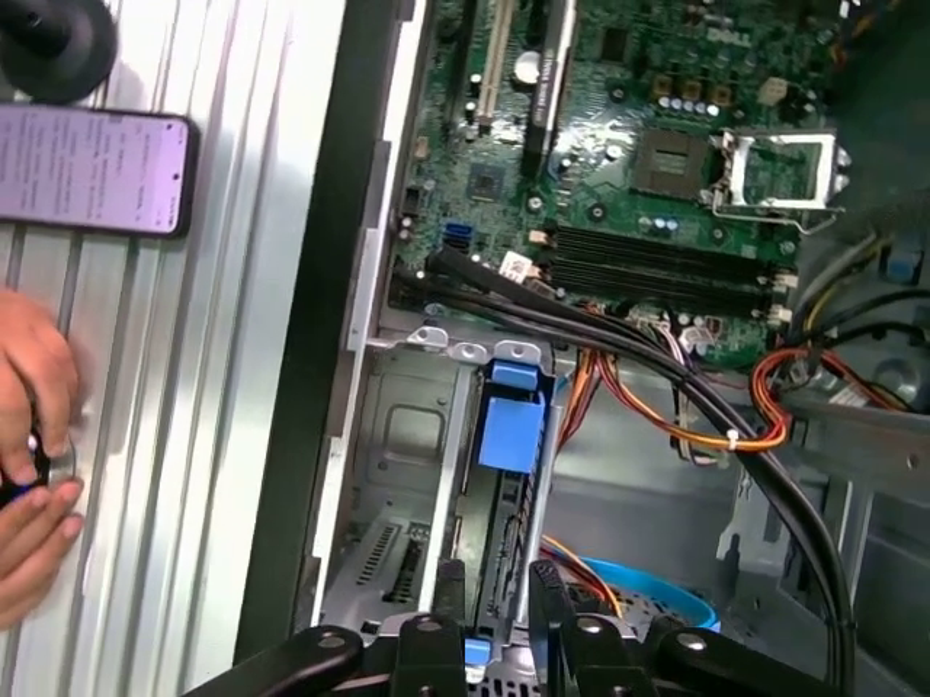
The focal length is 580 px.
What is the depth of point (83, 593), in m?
0.381
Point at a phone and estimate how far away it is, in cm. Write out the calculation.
Pixel: (96, 173)
Edge pixels: (91, 230), (101, 109)
Span in the image = sqrt((101 - 91)^2 + (230 - 109)^2) = 121 px
Real span: about 7.8 cm
Depth = focal length * real span / span in the image = 580 * 7.8 / 121 = 37.4 cm
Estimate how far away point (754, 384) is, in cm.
31.7
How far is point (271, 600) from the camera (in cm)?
20.1
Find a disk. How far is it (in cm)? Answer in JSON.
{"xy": [509, 429], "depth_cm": 21.5}
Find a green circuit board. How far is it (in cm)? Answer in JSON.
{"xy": [654, 161], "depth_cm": 35.1}
